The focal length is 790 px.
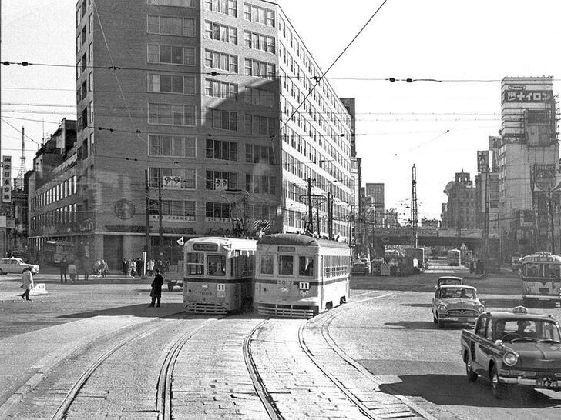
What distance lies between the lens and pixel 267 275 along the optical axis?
29.0 meters

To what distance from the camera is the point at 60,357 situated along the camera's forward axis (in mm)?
16789

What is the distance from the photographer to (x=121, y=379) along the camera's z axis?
14147mm

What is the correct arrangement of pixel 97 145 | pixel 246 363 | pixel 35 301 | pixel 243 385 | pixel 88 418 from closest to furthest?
pixel 88 418, pixel 243 385, pixel 246 363, pixel 35 301, pixel 97 145

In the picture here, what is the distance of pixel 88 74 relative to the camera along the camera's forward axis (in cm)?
7209

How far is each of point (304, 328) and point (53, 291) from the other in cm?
2513

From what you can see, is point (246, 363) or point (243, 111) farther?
point (243, 111)

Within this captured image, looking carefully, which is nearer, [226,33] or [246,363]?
[246,363]

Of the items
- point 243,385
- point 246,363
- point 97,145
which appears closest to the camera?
point 243,385

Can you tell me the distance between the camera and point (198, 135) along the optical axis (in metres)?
74.2

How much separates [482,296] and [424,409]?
119 feet

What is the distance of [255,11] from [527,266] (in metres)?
47.9

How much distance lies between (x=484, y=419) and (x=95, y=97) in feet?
203

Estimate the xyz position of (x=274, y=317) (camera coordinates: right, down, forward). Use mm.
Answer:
(-213, 3957, 29126)

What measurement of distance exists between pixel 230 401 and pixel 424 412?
292 centimetres

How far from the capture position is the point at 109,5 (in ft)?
226

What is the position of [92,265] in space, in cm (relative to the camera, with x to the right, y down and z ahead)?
(-1721, 505, 7265)

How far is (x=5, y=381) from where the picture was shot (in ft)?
45.0

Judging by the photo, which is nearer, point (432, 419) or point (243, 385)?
point (432, 419)

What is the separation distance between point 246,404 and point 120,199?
6024 centimetres

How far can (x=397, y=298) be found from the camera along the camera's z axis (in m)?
44.8

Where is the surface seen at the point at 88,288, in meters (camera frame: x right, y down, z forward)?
(-12.41, 5.05, 51.12)

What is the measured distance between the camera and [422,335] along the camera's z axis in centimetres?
2435
